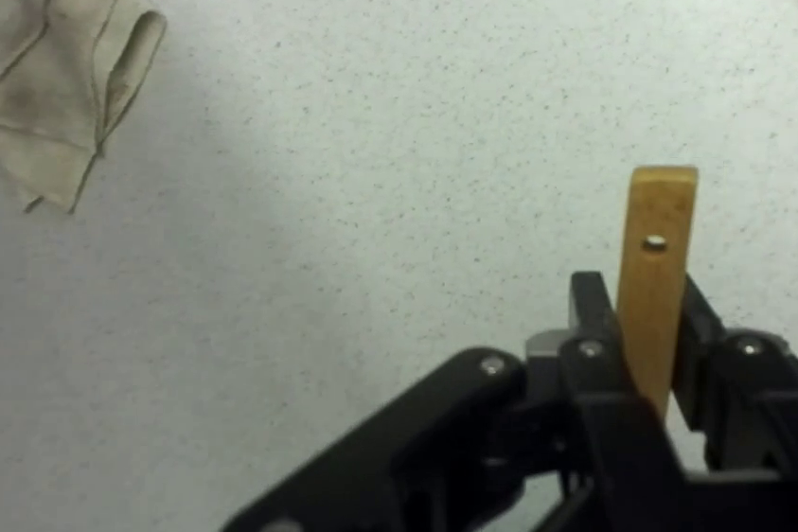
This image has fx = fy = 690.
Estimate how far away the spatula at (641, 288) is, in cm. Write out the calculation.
Actual size ≈ 1.3 cm
Edge pixels: (617, 286), (685, 293)
Apparent size = √((685 - 617)² + (293 - 286)²) = 68 px
Depth = focal length × actual size / apparent size = 690 × 1.3 / 68 = 13.2 cm
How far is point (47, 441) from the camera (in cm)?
39.5
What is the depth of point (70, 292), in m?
0.40
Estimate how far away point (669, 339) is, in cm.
14.1
